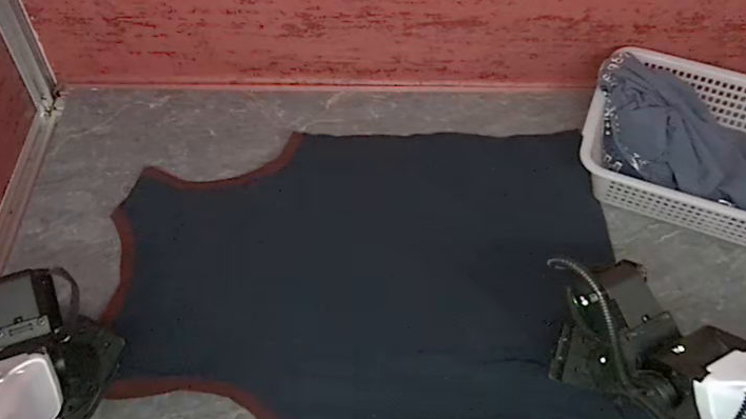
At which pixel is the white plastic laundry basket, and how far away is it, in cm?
(726, 154), 109.3 cm
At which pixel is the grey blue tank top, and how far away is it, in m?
(654, 126), 1.037 m
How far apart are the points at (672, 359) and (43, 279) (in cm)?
58.9
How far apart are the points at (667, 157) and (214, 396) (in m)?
0.678
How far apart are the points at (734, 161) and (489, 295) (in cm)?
41.7
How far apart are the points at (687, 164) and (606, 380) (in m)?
0.407
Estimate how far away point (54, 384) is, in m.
0.632
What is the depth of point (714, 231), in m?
1.032
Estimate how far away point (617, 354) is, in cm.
68.9
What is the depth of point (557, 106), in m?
1.231
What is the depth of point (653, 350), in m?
0.692
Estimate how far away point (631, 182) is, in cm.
100.2
